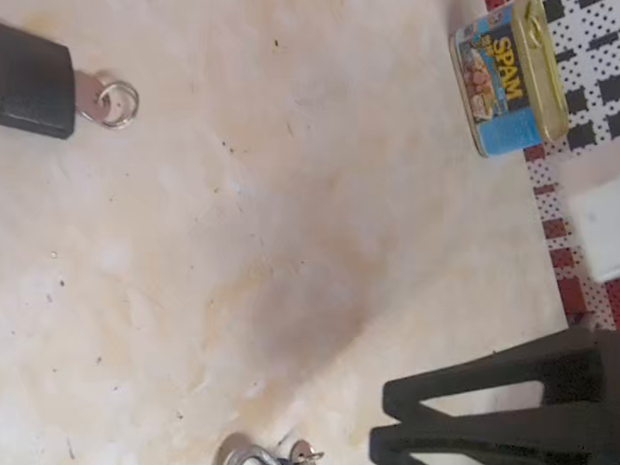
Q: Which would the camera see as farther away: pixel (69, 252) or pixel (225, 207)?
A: pixel (225, 207)
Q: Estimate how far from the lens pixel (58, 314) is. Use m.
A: 0.205
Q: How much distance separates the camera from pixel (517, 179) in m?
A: 0.566
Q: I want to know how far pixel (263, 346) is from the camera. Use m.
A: 0.288
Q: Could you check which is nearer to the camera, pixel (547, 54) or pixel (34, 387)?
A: pixel (34, 387)
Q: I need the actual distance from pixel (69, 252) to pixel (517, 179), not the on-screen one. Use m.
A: 0.439
